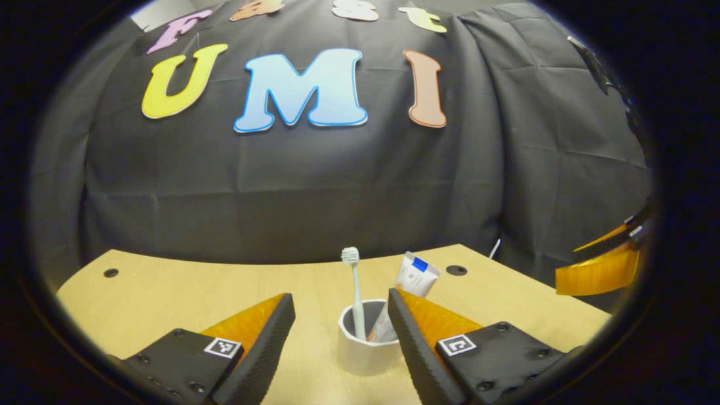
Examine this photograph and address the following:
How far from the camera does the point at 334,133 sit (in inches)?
22.39

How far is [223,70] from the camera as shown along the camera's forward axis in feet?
1.47

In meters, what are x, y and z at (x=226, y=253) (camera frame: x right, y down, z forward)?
(-0.410, 0.185, 0.537)

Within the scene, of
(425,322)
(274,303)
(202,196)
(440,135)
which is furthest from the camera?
(440,135)

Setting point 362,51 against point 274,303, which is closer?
point 274,303

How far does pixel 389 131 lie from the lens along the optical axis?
1.995ft

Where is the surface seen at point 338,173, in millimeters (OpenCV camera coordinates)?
(-62, -94, 587)

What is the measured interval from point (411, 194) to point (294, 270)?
1.417 ft

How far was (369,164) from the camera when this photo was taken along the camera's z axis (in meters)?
0.61

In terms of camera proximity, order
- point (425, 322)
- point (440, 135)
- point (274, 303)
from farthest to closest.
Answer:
point (440, 135), point (274, 303), point (425, 322)

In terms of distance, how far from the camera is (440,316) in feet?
0.33

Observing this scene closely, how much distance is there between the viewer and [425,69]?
2.016ft

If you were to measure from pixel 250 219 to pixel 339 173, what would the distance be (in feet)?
0.99

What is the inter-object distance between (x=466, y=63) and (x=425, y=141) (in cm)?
57.3

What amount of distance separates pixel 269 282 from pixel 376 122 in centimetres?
58.1

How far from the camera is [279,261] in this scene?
584 mm

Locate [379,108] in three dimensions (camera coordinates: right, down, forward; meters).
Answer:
(0.065, -0.331, 0.590)

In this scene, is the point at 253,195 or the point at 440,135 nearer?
the point at 253,195

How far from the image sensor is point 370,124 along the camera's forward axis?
59.1 centimetres

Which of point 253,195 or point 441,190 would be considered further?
point 441,190

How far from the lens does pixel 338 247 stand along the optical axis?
2.028 ft

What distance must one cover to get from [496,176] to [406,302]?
2.824 feet

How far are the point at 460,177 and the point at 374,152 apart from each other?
0.34 m
